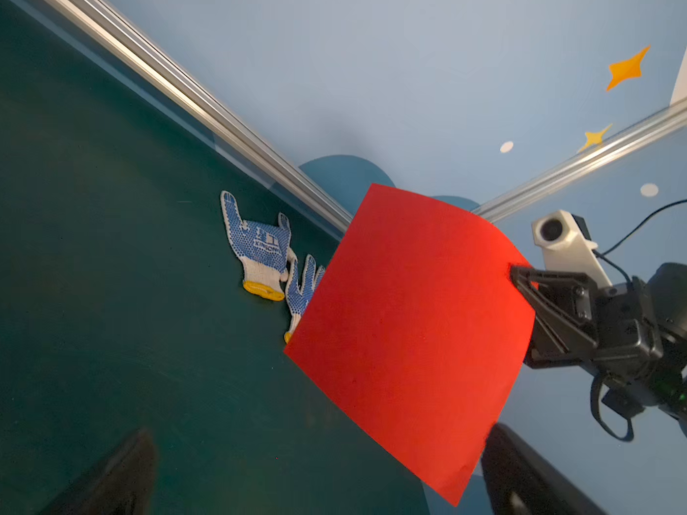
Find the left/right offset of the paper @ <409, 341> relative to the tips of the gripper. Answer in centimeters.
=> Roughly 6.3 centimeters to the right for the paper @ <409, 341>.
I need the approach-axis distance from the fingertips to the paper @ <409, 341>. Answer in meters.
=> Approx. 0.113 meters.
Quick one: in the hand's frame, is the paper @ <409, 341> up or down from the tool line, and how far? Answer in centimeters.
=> The gripper's vertical error to the paper @ <409, 341>, expressed in its own frame, is 7.2 centimeters down.
